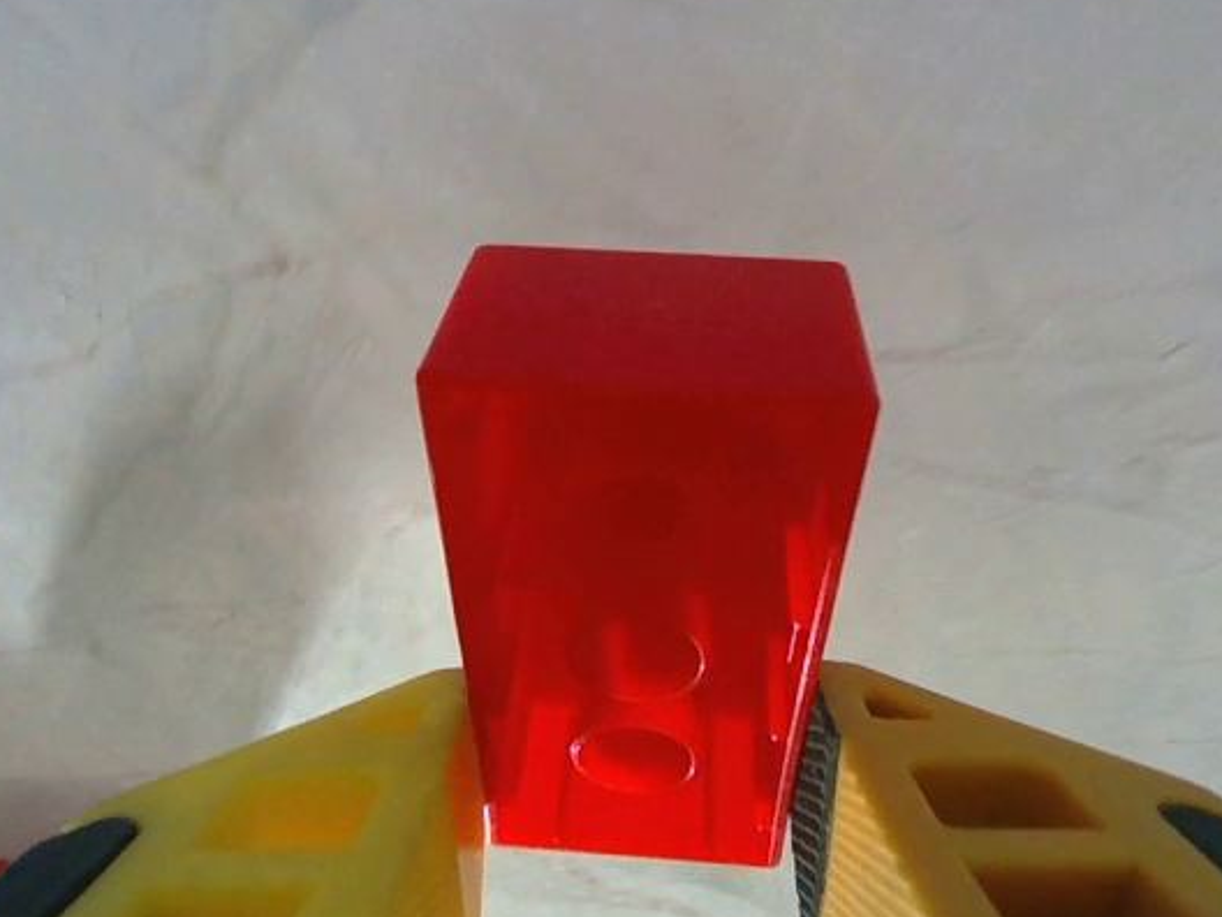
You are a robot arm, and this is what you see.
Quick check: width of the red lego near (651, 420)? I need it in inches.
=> The red lego near (651, 420): about 1.2 in.
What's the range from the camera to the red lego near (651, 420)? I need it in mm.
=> 65 mm or so.
